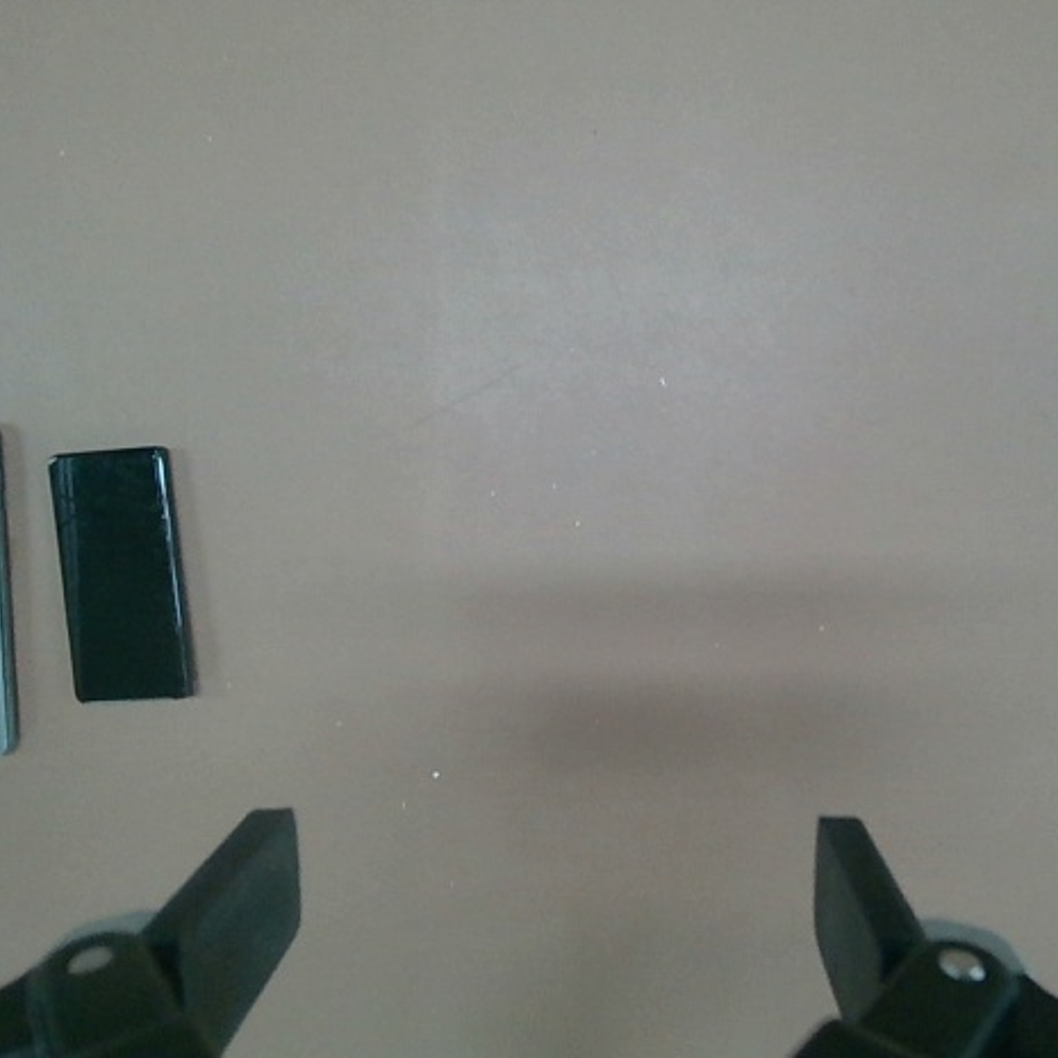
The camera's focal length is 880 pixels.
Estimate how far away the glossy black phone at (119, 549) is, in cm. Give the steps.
True size ≈ 15.6 cm
Endpoints: (108, 451), (136, 698)
Size in the image = √((136 − 108)² + (698 − 451)²) = 249 px
Depth = focal length × true size / size in the image = 880 × 15.6 / 249 = 55.1 cm
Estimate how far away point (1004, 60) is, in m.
0.512
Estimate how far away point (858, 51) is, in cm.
51.3
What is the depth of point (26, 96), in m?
0.523
